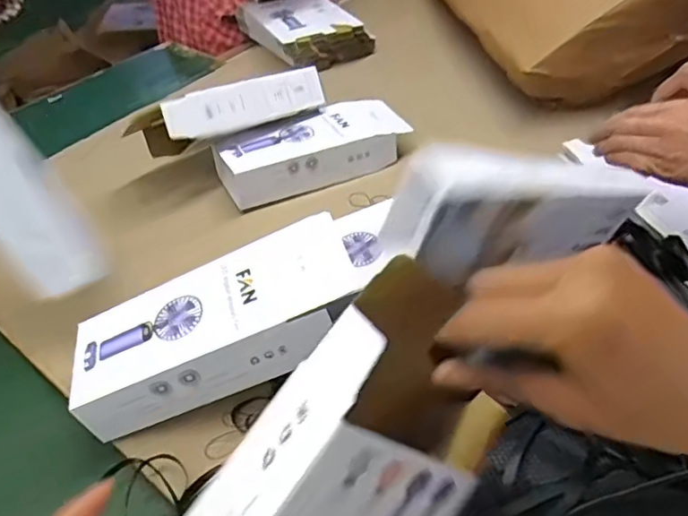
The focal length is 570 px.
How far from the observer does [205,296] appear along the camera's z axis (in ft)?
1.58

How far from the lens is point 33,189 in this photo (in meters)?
0.50

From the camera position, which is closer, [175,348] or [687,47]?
[175,348]

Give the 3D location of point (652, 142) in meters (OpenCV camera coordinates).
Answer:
(0.272, -0.102, 0.522)

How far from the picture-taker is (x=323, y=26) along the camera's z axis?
980 millimetres

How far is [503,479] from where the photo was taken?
0.39 meters

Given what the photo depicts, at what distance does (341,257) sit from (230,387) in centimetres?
14.1

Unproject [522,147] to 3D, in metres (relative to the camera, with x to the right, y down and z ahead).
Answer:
(0.293, -0.183, 0.960)

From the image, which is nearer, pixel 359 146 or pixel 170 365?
pixel 170 365

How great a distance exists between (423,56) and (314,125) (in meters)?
0.41

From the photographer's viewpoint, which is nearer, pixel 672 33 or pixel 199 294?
pixel 199 294

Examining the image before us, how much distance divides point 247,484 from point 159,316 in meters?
0.28

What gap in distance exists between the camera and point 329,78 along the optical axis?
113.6 cm

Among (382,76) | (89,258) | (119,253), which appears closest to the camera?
(89,258)

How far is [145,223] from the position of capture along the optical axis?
66.7cm

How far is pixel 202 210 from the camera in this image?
0.70m

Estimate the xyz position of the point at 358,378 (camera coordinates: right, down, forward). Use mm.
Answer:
(5, 45, 215)

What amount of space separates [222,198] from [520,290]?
548mm

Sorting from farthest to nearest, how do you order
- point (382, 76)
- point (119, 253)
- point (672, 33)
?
point (382, 76), point (672, 33), point (119, 253)

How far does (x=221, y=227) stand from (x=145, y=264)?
0.10m

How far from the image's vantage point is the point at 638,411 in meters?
0.22

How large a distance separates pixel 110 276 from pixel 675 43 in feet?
2.71

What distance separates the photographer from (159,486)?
1.472 ft
